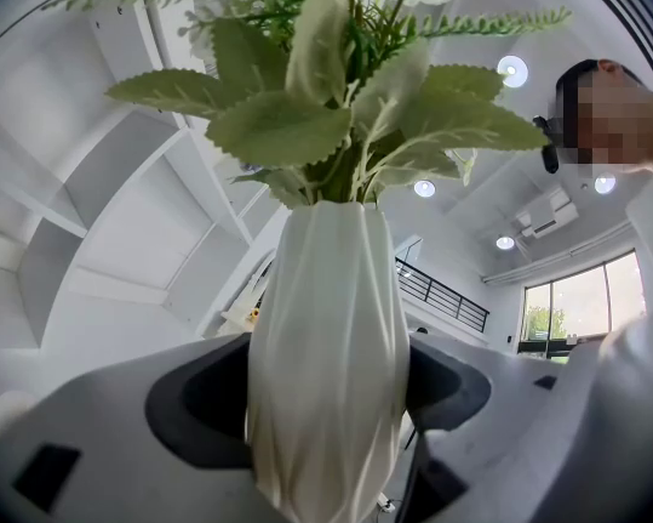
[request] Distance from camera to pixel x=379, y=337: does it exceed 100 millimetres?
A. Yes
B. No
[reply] B. No
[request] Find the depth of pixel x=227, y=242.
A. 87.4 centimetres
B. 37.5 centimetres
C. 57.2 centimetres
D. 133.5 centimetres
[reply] A. 87.4 centimetres
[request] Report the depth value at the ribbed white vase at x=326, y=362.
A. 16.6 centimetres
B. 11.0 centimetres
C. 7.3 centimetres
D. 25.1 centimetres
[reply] C. 7.3 centimetres
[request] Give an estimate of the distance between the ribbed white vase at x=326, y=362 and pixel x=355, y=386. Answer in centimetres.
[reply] 1.7 centimetres
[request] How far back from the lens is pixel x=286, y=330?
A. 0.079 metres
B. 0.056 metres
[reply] A. 0.079 metres
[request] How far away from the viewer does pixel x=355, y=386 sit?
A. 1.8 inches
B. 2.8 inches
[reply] B. 2.8 inches
